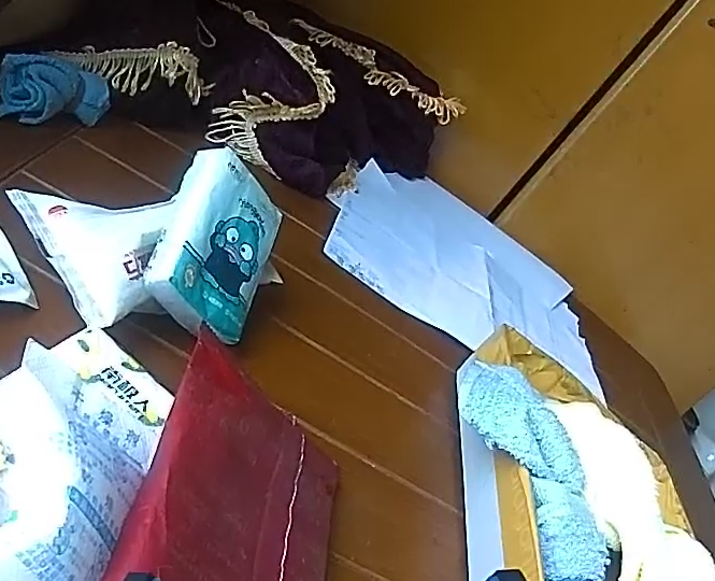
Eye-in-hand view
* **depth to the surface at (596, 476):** 30.4 cm.
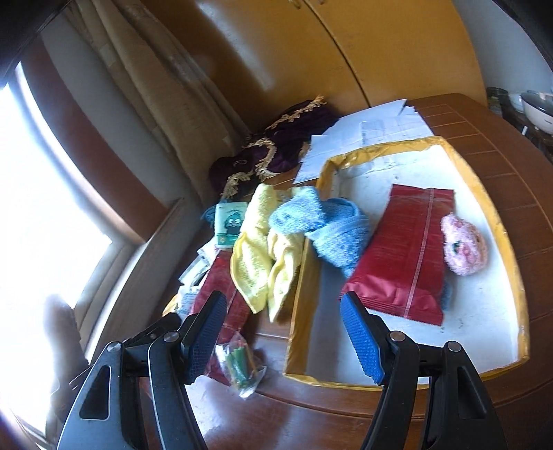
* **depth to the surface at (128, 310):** 34.2 cm.
